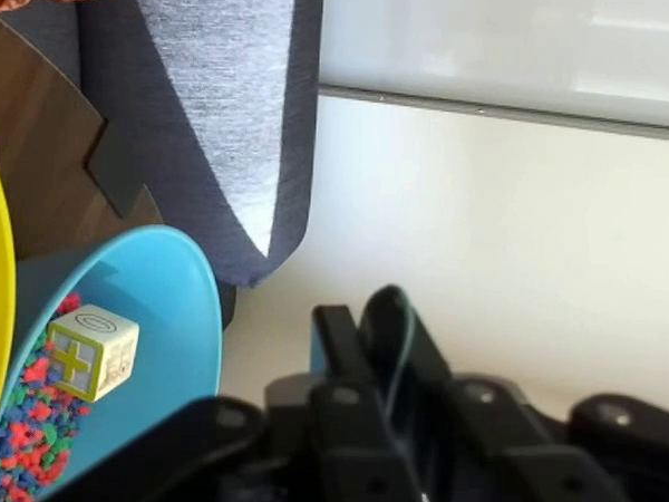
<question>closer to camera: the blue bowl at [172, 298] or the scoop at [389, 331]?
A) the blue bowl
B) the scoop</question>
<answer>B</answer>
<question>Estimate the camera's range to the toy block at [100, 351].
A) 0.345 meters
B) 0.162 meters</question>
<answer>A</answer>
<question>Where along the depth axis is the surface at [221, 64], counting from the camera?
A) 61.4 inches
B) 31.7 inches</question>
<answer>A</answer>
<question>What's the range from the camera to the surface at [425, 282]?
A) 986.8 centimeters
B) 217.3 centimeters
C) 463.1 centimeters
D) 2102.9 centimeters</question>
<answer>B</answer>
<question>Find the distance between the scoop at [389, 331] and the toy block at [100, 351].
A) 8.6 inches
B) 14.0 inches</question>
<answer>A</answer>
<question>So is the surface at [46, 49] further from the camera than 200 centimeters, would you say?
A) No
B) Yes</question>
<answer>A</answer>
